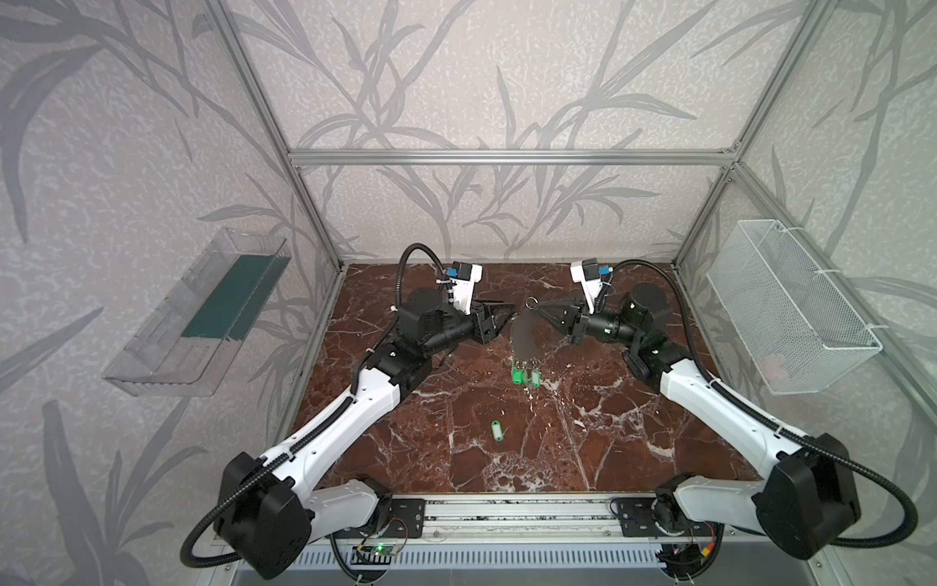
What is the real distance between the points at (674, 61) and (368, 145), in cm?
77.3
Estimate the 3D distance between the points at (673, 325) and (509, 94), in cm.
79.3
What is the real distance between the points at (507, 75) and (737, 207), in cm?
72.4
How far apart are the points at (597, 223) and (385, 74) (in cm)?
74.0
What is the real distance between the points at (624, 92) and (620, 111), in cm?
4.6
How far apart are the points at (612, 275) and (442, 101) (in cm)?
60.7
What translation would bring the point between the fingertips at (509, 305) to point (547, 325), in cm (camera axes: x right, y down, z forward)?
7.1, 3.7, -3.0
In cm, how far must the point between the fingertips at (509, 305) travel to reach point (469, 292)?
10.8
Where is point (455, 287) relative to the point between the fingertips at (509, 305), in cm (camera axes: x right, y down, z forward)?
-10.0, -3.6, -7.2
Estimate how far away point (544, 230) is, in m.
1.20
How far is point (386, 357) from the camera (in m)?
0.56
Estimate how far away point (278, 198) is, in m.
0.96
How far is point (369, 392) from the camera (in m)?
0.51
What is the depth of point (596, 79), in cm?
85.1
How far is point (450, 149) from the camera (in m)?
0.98
